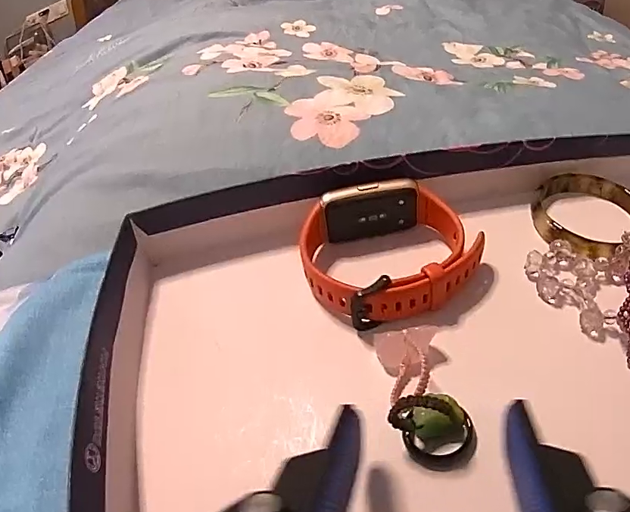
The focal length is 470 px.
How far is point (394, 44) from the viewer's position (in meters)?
0.719

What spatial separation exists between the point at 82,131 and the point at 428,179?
0.495 meters

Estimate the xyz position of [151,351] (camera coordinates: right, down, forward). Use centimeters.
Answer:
(-6.8, 3.6, 18.1)

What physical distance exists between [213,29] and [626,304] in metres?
0.777

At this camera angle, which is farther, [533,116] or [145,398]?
[533,116]

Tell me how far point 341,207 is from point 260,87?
0.330 metres

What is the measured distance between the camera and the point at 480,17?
2.800 ft

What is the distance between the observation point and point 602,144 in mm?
205

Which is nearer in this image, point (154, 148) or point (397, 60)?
point (154, 148)

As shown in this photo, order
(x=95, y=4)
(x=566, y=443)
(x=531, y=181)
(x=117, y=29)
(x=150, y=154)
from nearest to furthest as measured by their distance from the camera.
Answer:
(x=566, y=443), (x=531, y=181), (x=150, y=154), (x=117, y=29), (x=95, y=4)

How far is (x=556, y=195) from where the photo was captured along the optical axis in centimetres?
21.4

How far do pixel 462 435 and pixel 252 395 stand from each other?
73 mm

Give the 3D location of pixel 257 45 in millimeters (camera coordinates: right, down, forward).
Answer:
(-99, -309, 644)

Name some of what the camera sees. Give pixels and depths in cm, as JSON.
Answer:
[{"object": "green stone", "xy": [432, 427], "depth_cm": 13.0}, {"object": "pale flower bead", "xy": [408, 357], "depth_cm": 15.2}, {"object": "tray", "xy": [123, 339], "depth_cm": 17.3}, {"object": "orange watch", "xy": [384, 255], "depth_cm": 19.8}]

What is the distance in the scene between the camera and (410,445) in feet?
0.428

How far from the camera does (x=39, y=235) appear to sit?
38.5 cm

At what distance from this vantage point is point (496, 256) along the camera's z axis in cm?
18.8

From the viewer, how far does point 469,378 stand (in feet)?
0.484
